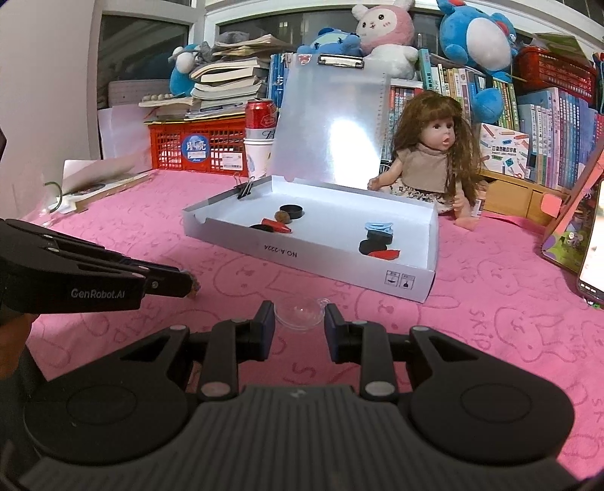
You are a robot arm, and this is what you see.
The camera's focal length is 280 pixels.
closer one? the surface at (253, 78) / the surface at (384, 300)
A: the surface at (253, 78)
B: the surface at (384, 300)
B: the surface at (384, 300)
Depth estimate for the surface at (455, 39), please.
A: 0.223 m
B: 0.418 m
B: 0.418 m
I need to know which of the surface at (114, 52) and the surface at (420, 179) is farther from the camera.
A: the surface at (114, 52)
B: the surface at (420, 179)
A: the surface at (114, 52)
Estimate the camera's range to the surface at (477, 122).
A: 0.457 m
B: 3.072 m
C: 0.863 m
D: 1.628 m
A: 0.457 m
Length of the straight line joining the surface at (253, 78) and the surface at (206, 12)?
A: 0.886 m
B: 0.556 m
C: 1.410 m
B: 0.556 m
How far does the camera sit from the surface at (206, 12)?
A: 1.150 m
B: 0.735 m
B: 0.735 m
